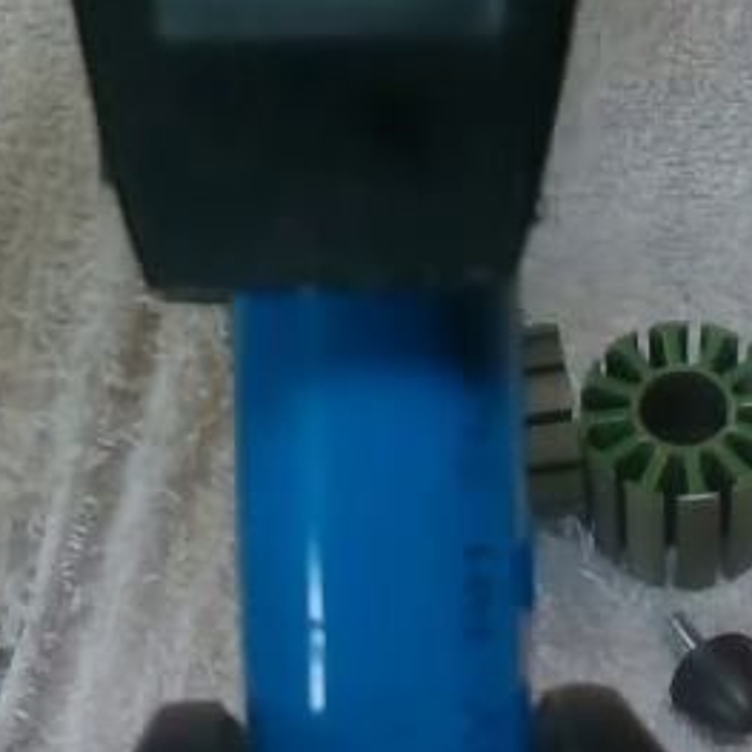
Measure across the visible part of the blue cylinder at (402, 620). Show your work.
True span ≈ 1.8 cm
Opposite edges: (243, 623), (523, 618)
Apparent span = √((523 - 243)² + (623 - 618)²) = 280 px
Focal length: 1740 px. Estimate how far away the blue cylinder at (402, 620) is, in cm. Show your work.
Depth = focal length · true span / apparent span = 1740 · 1.8 / 280 = 11.2 cm
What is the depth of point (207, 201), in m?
0.093
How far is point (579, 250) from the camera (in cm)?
40.6
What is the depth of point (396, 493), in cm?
10.8
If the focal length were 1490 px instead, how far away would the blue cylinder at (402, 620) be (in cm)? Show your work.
Depth = focal length · true span / apparent span = 1490 · 1.8 / 280 = 9.6 cm
